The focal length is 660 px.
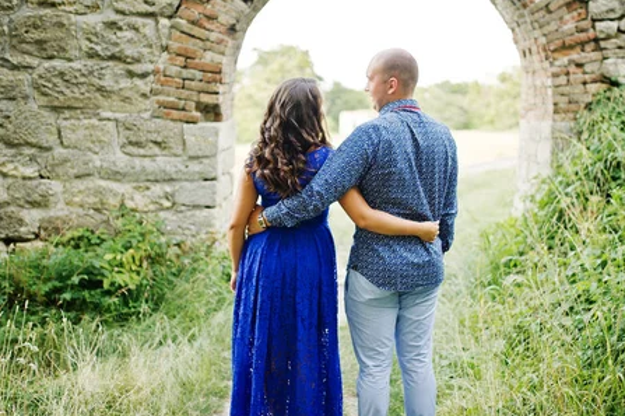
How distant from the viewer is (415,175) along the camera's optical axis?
285 cm

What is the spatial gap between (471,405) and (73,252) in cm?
312

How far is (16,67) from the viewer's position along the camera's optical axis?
5.16m

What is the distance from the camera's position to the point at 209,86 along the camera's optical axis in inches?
208

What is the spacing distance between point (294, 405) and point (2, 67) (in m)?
3.69

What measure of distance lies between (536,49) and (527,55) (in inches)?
9.7

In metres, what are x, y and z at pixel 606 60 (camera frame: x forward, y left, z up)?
(5.47, -2.49, 1.25)

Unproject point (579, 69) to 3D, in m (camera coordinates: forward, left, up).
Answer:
(5.54, -2.28, 1.19)

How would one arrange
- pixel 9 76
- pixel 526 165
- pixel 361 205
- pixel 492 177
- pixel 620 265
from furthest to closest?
pixel 492 177, pixel 526 165, pixel 9 76, pixel 620 265, pixel 361 205

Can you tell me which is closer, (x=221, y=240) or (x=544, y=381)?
(x=544, y=381)

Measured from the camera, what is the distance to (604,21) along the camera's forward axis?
5.44 m

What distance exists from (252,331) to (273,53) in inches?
588

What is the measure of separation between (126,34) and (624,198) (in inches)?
152

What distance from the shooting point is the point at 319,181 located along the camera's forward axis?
2779 mm

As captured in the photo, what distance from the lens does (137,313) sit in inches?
194

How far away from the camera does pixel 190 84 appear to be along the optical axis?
526cm

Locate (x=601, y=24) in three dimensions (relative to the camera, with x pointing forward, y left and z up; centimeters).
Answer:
(543, -243, 154)

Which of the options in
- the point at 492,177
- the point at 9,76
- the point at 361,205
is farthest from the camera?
the point at 492,177

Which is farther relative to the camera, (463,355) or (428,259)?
(463,355)

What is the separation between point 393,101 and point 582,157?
2927mm

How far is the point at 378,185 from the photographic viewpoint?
112 inches

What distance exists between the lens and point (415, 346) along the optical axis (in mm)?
2971

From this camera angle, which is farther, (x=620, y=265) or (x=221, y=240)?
(x=221, y=240)
